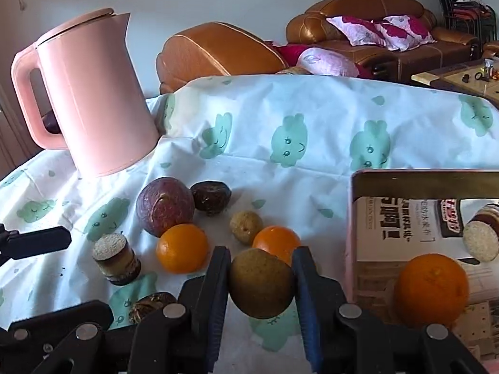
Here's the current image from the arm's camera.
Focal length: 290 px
- the round olive-brown fruit aperture needed: 0.03 metres
- further back: the round olive-brown fruit or the table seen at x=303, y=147: the table
- the round olive-brown fruit seen at x=262, y=283–the table distance: 0.23 metres
